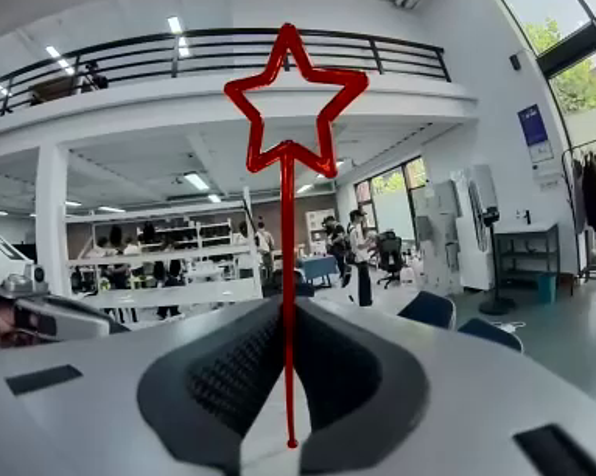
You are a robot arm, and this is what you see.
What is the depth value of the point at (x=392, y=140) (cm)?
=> The camera is 464.1 centimetres from the point at (x=392, y=140).
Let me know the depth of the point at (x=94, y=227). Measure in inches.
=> The camera is 98.2 inches from the point at (x=94, y=227).
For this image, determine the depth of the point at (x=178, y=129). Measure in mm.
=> It's roughly 2118 millimetres from the lens.
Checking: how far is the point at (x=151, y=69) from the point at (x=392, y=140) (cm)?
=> I get 473.2 centimetres.
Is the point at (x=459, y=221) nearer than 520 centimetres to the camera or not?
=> Yes
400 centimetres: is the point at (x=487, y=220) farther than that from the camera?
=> No
